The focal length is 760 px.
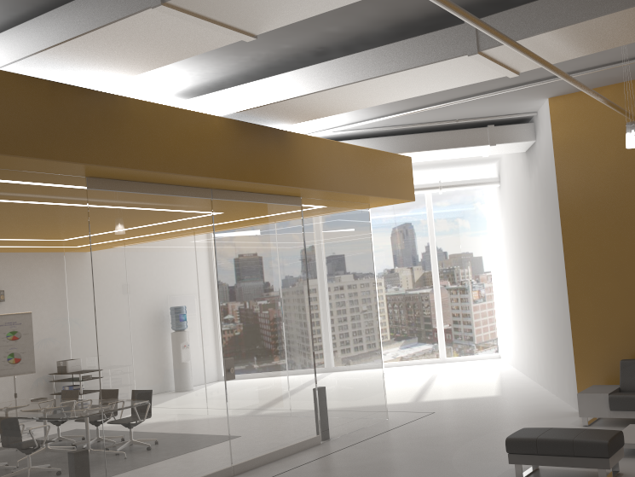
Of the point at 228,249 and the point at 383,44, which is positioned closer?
the point at 383,44

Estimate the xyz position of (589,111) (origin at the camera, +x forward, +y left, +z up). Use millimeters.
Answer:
(10467, -3812, 1781)

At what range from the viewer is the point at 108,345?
741cm

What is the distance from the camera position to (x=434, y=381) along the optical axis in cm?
1519

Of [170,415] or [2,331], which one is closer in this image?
[2,331]

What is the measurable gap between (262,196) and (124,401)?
3202mm

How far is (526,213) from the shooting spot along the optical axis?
13.3 m

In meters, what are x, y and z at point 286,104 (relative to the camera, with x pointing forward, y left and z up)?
(8.23, 0.33, 1.45)

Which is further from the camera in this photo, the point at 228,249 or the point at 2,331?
the point at 228,249

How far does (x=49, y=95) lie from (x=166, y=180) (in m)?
1.69

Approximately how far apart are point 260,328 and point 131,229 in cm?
221

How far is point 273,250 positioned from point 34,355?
3550 millimetres

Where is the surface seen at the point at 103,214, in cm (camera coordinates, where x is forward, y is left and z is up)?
(754, 210, 23)

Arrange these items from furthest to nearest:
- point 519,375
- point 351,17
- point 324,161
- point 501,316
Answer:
point 501,316
point 519,375
point 324,161
point 351,17

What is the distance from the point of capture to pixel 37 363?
676 cm

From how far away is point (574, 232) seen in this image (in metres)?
10.6

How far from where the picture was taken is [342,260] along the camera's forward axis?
10825mm

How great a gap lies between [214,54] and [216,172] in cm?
123

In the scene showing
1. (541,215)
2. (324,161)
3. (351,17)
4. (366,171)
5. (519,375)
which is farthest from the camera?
(519,375)

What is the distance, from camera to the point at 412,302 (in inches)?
741

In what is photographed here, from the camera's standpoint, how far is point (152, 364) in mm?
7825

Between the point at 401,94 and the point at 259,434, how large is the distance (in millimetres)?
4291

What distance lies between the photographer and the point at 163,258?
810 centimetres
